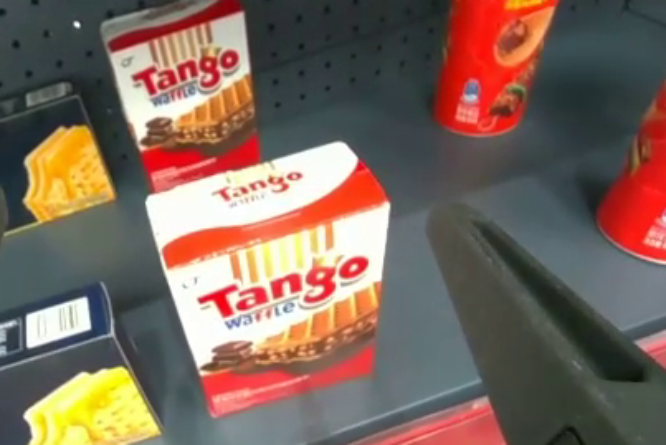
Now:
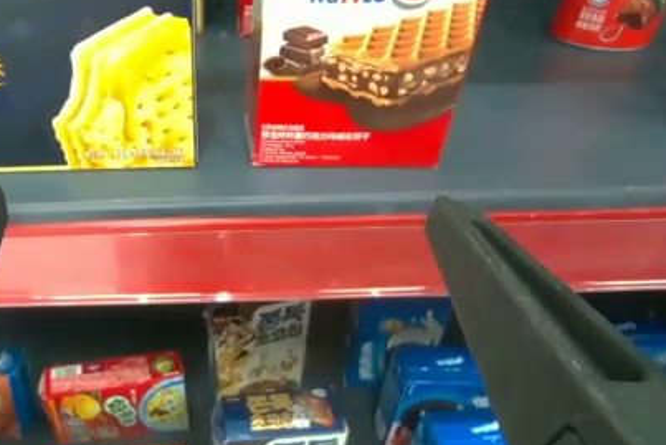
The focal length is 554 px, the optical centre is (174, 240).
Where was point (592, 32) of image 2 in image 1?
[472, 125]
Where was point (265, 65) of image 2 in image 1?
[202, 368]
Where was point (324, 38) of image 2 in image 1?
[249, 343]
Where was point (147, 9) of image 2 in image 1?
[85, 373]
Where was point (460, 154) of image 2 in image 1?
[388, 343]
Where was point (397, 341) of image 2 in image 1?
hidden
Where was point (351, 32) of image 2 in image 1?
[271, 334]
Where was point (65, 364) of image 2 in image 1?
out of view
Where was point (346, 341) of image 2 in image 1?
hidden
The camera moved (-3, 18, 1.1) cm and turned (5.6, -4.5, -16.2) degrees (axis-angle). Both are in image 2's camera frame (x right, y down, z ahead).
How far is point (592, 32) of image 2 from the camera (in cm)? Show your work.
In image 1: (472, 125)
Lens distortion: small
Without the rotation = (472, 125) rotated by (-5.6, 4.5, 16.2) degrees = (541, 273)
Disparity in y = 273 - 32 = 241 px
Pixels from centre = 273 - 240 = 33 px
Depth = (focal length * move down - pixels from centre * move ahead) / disparity = (554 * 18 - 33 * 1.1) / 241 = (9972 - 36.3) / 241 = 9935.7 / 241 = 41.2 cm
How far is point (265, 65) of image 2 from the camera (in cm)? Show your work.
In image 1: (202, 368)
Lens distortion: small
Without the rotation = (202, 368) rotated by (-5.6, 4.5, 16.2) degrees = (201, 436)
Disparity in y = 436 - 65 = 371 px
Pixels from centre = 436 - 240 = 196 px
Depth = (focal length * move down - pixels from centre * move ahead) / disparity = (554 * 18 - 196 * 1.1) / 371 = (9972 - 215.6) / 371 = 9756.4 / 371 = 26.3 cm
